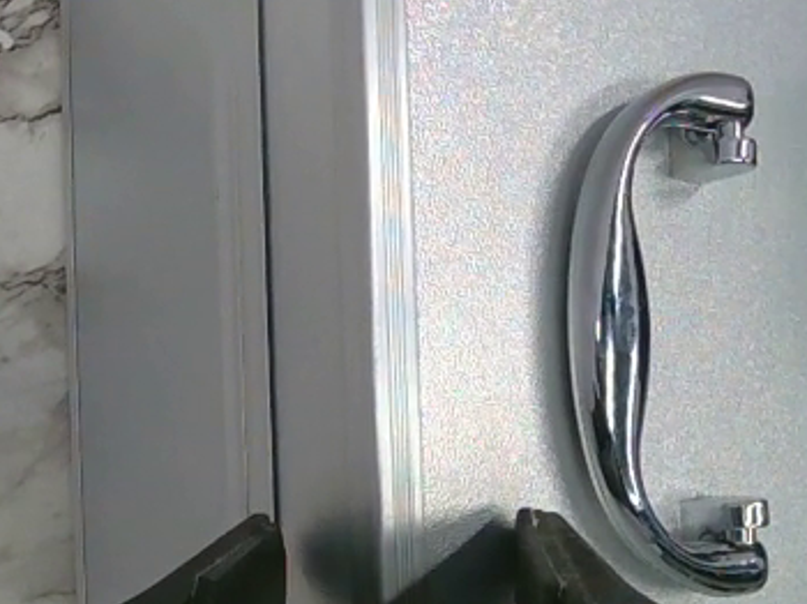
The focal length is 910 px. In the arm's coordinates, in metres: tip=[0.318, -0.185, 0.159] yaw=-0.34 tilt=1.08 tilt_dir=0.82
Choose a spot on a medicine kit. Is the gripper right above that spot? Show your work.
Medicine kit: pixel (478, 134)
Going straight down, the gripper lands at: (395, 532)
Gap right in the image ≈ 0.005 m
Gap up in the image ≈ 0.063 m
Image right, in the arm's axes = (cos(yaw), sin(yaw)) = (cos(-0.34), sin(-0.34)) = (0.943, -0.333)
Image up, in the arm's axes = (-sin(yaw), cos(yaw)) = (0.333, 0.943)
Move = gap right · image right + gap up · image up = 0.005 · (0.943, -0.333) + 0.063 · (0.333, 0.943) = (0.026, 0.058) m
Target = tip + move = (0.318, -0.185) + (0.026, 0.058) = (0.344, -0.127) m
Length of the move = √(0.026² + 0.058²) = 0.064 m
Lined up (within 0.02 m)? 0.064 ≥ 0.02, so no
